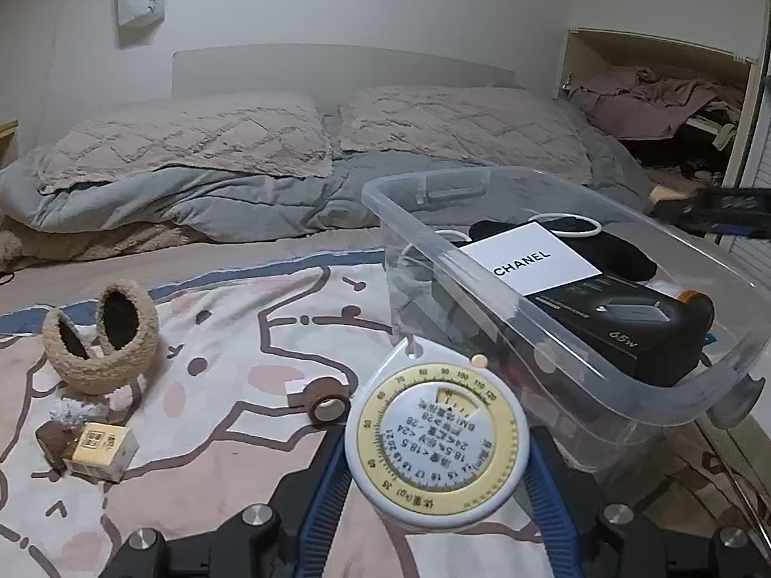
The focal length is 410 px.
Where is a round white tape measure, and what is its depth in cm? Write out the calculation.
Pixel: (435, 428)
Edge pixels: (350, 413), (526, 464)
Size in pixels = sqrt((526 - 350)**2 + (464 - 413)**2) = 183 px
Actual size ~ 5.0 cm
Distance from the camera = focal length * actual size / size in pixels = 410 * 5.0 / 183 = 11.2 cm
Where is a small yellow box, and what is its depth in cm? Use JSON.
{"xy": [106, 448], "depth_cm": 27.0}
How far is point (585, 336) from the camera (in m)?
0.219
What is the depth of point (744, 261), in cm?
90.4
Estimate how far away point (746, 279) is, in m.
0.295
